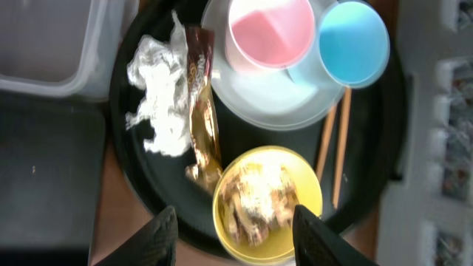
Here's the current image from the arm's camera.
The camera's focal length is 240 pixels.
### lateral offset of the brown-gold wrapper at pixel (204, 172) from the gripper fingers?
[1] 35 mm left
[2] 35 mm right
[1] 35 mm left

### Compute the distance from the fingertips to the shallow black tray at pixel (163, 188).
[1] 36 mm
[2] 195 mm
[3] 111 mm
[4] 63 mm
[2] 195 mm

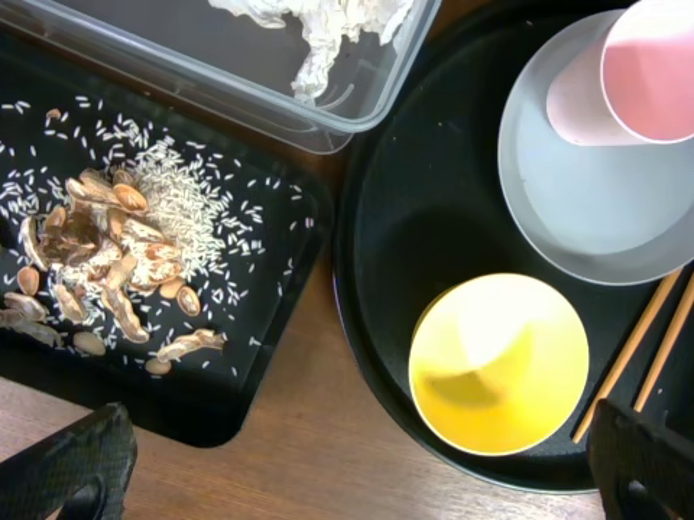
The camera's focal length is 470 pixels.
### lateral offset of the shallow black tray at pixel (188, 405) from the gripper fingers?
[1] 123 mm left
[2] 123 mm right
[1] 123 mm left

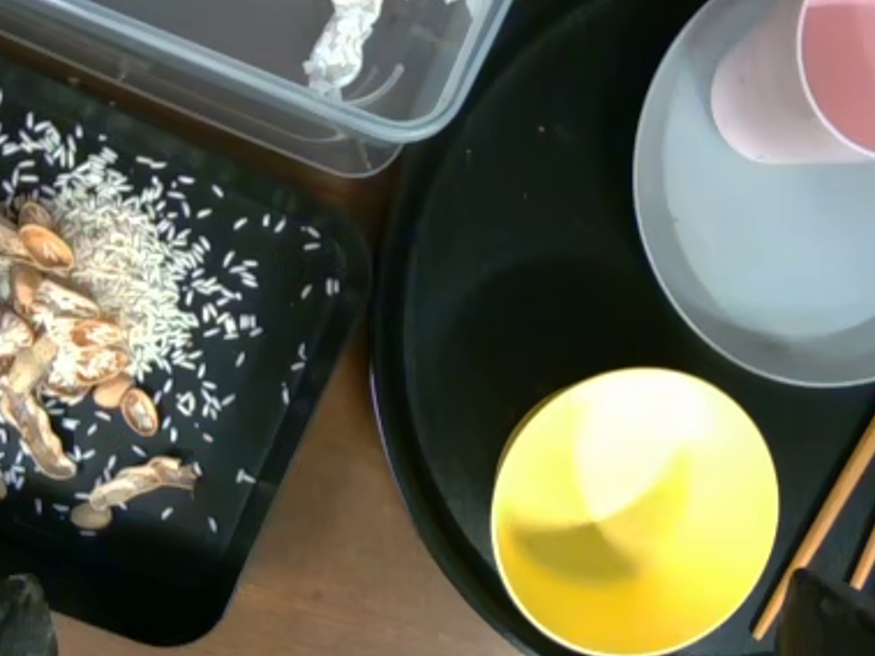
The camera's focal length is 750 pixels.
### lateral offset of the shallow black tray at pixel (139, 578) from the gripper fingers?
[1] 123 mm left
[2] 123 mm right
[1] 123 mm left

